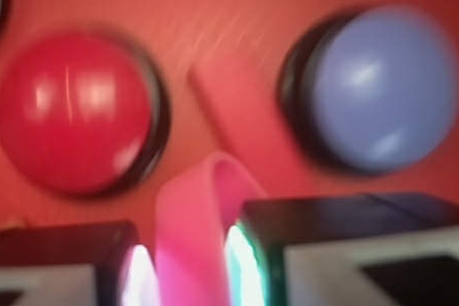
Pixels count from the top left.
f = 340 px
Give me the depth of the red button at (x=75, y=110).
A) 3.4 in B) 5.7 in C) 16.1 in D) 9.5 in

B) 5.7 in

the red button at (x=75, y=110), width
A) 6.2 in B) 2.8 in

B) 2.8 in

